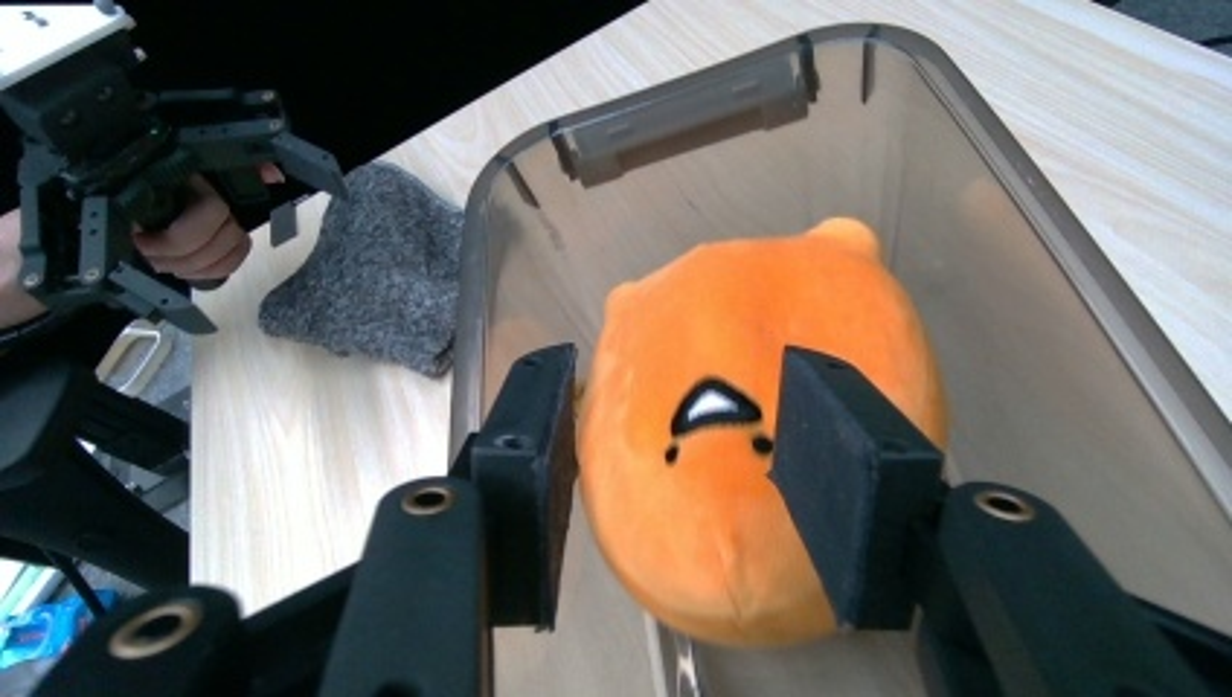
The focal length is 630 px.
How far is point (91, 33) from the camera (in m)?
0.267
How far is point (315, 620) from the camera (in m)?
0.063
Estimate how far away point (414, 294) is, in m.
0.356
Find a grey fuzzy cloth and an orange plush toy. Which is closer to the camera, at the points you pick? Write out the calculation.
Grey fuzzy cloth: at (364, 303), depth ≈ 36.6 cm
Orange plush toy: at (754, 297), depth ≈ 19.5 cm
Compare the depths: 19.5 < 36.6
Closer to the camera: orange plush toy
